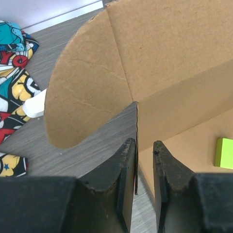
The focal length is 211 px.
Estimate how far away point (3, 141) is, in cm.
34.4
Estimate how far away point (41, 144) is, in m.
0.351
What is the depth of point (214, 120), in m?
0.389
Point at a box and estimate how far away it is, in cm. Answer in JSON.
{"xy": [213, 63], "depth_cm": 13.9}
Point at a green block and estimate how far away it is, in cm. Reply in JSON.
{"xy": [225, 153], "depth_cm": 35.6}
